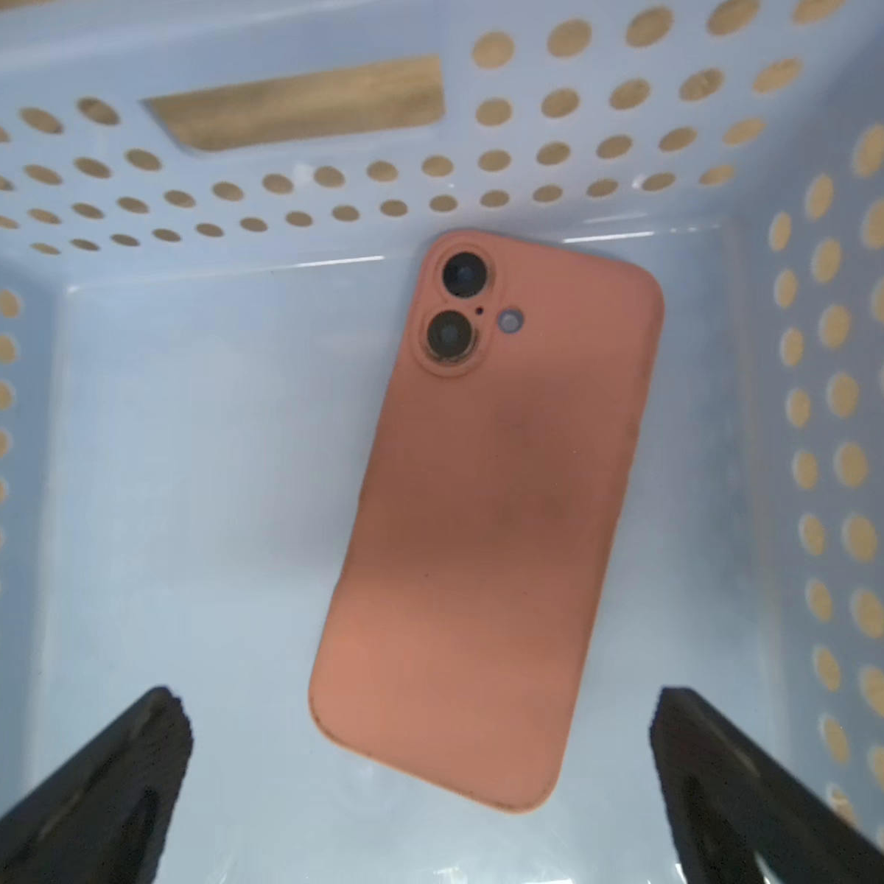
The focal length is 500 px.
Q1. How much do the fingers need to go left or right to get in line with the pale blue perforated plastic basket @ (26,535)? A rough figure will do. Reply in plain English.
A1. Centering the tool tip on the pale blue perforated plastic basket @ (26,535) calls for a sideways translation of 0.14 meters to the left.

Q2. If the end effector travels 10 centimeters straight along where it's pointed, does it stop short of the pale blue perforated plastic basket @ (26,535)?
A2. no

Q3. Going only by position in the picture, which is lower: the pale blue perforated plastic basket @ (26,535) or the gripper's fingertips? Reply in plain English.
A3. In the picture, the gripper's fingertips appear lower than the pale blue perforated plastic basket @ (26,535).

